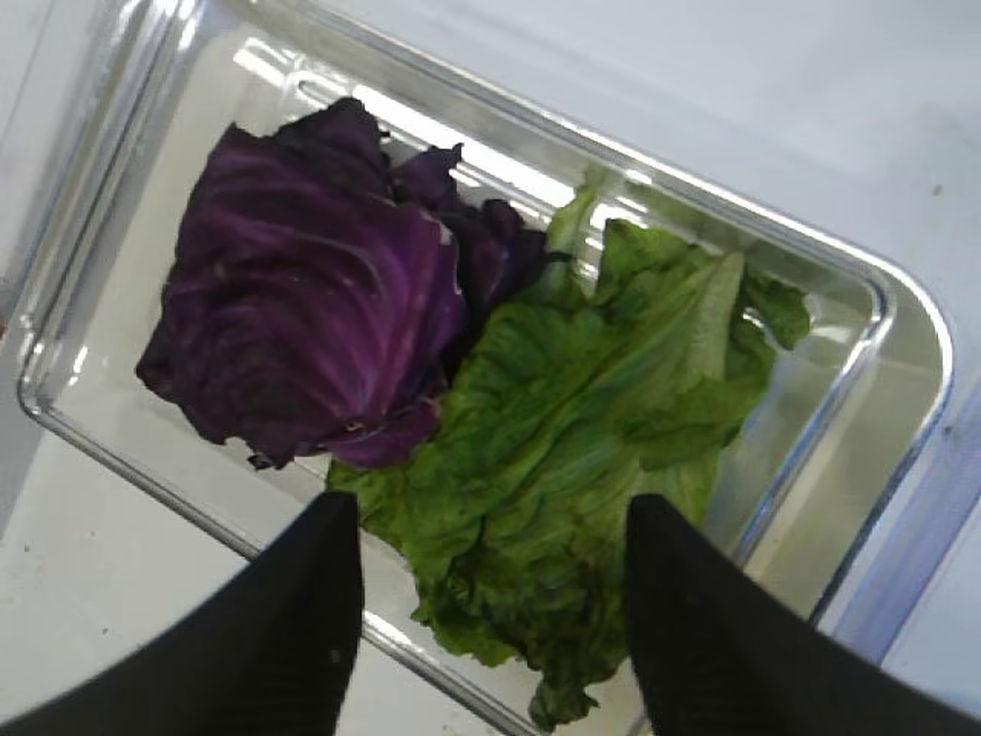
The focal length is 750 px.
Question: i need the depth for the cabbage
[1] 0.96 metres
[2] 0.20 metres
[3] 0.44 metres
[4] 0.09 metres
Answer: 2

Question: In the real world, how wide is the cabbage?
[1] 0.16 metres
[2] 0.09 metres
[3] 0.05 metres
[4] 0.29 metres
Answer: 2

